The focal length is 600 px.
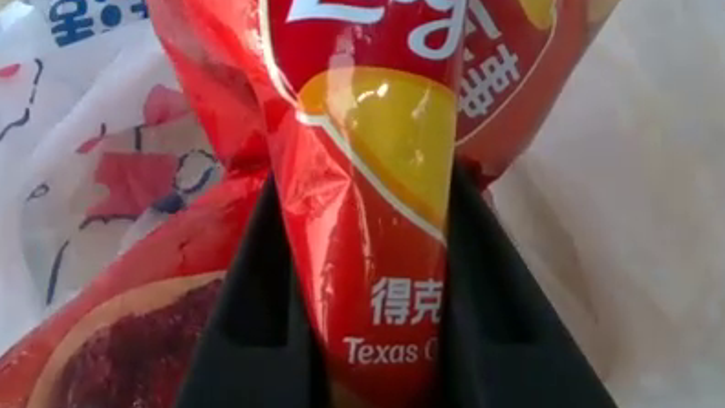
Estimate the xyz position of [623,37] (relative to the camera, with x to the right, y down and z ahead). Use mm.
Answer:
(93, -60, 219)

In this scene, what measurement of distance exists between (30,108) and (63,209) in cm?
3.7

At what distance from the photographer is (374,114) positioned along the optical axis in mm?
76

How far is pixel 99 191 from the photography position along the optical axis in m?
0.22

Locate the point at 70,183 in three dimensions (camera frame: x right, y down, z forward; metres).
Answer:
(-0.105, -0.007, 0.207)

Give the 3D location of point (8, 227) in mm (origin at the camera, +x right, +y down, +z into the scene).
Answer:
(-112, 8, 180)

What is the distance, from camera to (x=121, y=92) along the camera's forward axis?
0.21 meters

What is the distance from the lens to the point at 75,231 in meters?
0.21

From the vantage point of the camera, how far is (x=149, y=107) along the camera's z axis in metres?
0.22

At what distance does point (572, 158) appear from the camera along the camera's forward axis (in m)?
0.22

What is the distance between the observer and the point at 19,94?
0.20 metres

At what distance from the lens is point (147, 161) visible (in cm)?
22.4

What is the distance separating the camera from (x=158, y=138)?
0.23 metres
